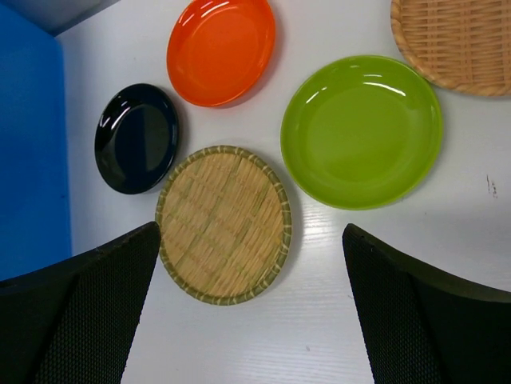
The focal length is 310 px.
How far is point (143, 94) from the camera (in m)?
0.419
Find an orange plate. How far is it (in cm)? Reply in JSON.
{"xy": [222, 40], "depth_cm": 38.3}
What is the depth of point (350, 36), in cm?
32.5
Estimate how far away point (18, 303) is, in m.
0.064
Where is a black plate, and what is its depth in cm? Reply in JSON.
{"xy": [137, 134], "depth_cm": 42.7}
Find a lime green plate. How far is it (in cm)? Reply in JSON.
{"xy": [361, 134], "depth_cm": 30.8}
